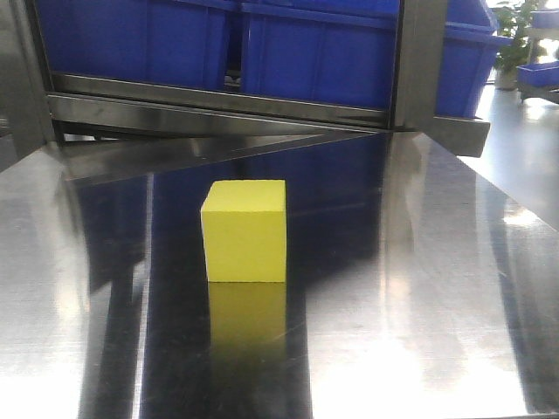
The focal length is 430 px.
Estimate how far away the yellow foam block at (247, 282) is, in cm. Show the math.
Edge pixels: (208, 282), (286, 282)
True size ≈ 5.9 cm
Apparent size = 286 − 208 = 78 px
Distance = focal length × true size ÷ apparent size = 430 × 5.9 ÷ 78 = 32.5 cm
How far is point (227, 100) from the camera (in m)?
0.749
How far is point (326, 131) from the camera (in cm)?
76.4
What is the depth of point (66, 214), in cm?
75.6
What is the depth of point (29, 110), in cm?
68.2
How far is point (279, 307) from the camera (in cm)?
33.4
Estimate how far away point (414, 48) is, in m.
0.683
